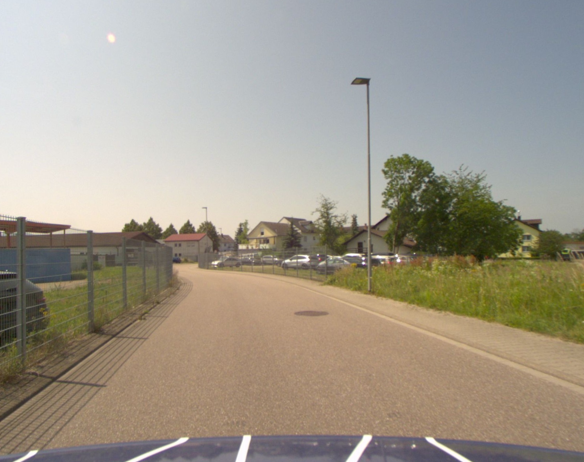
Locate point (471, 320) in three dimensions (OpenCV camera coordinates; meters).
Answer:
(3.75, 1.92, 8.01)

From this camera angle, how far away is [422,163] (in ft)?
178

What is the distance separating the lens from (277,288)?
57.5 feet

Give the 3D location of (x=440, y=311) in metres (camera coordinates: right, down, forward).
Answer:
(3.53, 1.97, 9.08)

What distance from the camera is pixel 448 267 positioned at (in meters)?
12.9

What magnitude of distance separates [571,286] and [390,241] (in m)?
52.2

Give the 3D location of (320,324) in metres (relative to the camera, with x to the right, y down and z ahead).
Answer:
(0.60, 2.16, 8.19)

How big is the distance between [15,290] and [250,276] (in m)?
23.6

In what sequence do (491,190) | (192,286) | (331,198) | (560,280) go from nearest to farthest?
(560,280), (192,286), (491,190), (331,198)

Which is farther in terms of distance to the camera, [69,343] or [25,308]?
[69,343]

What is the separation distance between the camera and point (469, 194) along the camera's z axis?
51721 mm

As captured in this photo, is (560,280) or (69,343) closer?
(69,343)

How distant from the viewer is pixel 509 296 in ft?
26.7

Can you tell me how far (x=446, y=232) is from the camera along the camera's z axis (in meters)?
53.7

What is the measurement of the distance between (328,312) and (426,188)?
168ft

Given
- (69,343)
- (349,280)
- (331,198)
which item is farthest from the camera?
(331,198)

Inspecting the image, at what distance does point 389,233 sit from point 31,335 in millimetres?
57002

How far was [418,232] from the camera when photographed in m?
54.8

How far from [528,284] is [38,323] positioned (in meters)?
9.55

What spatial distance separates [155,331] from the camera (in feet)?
24.8

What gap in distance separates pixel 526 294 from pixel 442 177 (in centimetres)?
5048

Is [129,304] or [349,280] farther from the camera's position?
[349,280]

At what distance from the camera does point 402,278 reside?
13.2 metres
